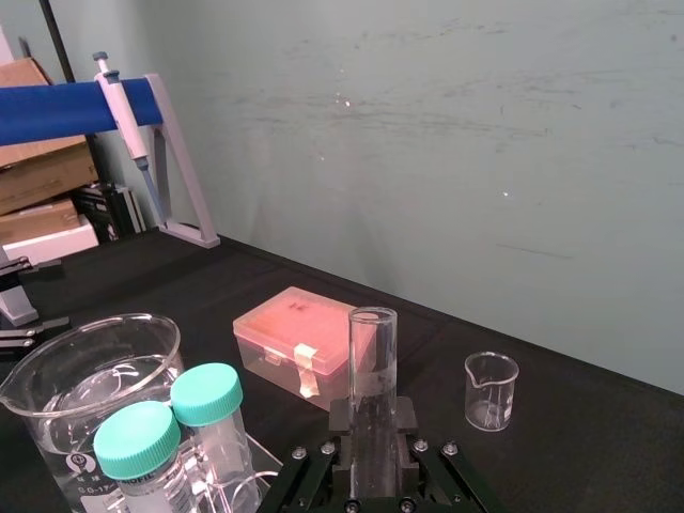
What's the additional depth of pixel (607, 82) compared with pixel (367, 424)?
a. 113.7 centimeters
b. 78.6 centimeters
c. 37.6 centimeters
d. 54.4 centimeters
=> c.
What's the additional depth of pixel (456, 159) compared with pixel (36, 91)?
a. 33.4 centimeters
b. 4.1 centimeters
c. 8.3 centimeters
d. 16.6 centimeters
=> d.
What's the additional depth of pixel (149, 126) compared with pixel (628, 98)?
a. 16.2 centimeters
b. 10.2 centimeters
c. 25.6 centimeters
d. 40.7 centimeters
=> a.
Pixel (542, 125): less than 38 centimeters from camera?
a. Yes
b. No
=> b.
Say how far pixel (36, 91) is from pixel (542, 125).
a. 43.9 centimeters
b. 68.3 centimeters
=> b.
